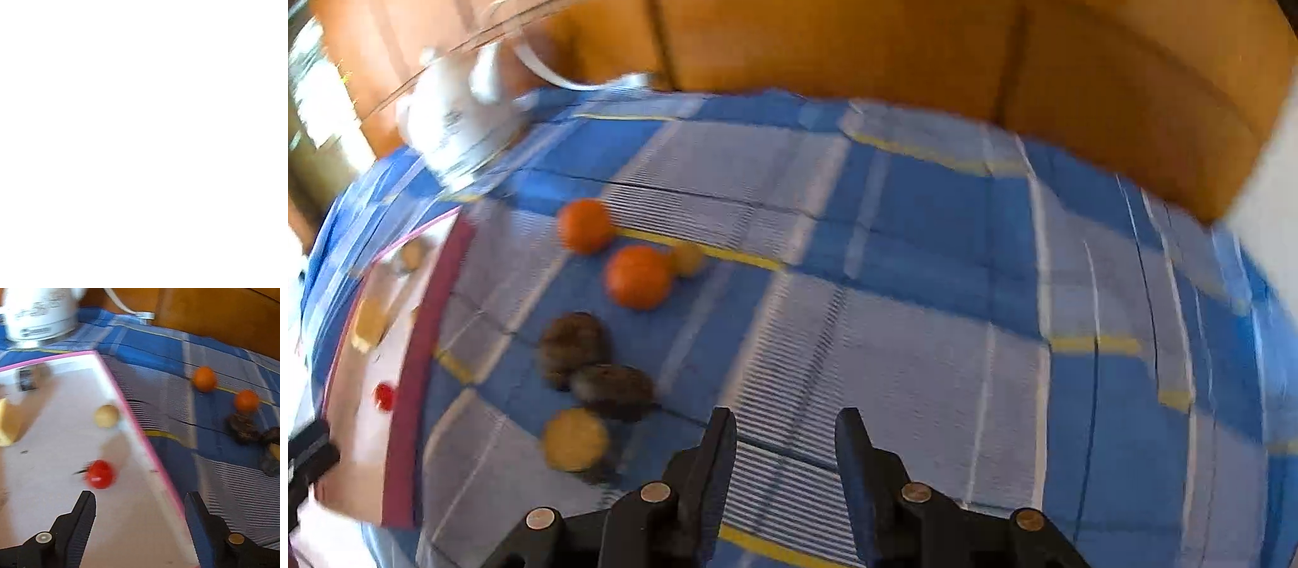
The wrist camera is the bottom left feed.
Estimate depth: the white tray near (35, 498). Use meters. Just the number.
0.174
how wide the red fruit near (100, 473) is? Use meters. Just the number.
0.024
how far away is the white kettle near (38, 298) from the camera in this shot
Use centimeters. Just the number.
28.2
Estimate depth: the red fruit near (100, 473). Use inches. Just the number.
7.0
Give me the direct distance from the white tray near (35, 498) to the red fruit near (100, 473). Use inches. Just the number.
2.6
